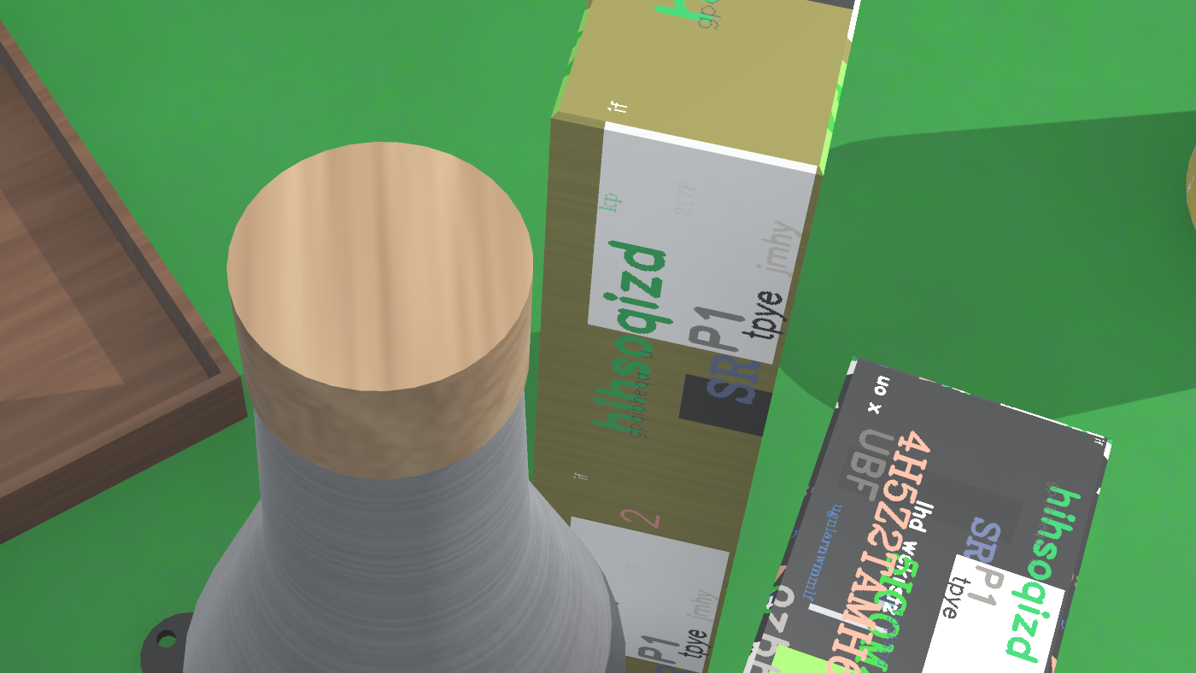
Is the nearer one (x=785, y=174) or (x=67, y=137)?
(x=785, y=174)

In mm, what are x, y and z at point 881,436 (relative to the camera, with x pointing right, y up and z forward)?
(38, -13, 275)

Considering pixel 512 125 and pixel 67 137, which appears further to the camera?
pixel 512 125

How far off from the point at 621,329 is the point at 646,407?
0.022 meters

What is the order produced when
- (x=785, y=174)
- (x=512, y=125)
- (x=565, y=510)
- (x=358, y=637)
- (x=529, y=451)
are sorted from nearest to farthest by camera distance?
(x=358, y=637) → (x=785, y=174) → (x=565, y=510) → (x=529, y=451) → (x=512, y=125)

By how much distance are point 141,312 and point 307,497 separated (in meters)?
0.263

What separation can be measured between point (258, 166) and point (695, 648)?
0.552ft

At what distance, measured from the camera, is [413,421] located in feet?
0.655

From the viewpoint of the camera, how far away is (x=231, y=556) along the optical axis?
26.3cm

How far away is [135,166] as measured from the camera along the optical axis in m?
0.495

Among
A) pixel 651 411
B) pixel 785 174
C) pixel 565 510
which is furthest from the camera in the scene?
pixel 565 510

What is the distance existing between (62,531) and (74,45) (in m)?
0.137

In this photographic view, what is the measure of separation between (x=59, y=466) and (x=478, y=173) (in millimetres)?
247

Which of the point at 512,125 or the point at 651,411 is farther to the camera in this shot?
the point at 512,125

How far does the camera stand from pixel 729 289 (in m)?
0.308

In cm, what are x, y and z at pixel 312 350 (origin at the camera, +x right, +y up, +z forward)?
(-2.7, -0.1, 19.6)

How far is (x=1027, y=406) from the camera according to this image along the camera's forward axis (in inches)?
18.53

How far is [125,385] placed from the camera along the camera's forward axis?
0.458 m

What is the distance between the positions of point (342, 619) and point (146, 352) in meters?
0.240

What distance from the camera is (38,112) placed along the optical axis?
0.491 m

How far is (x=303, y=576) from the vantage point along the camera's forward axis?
0.764 ft

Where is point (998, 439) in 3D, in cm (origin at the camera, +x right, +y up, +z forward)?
(5.4, -1.4, 27.5)

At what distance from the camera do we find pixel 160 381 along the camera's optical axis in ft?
1.506
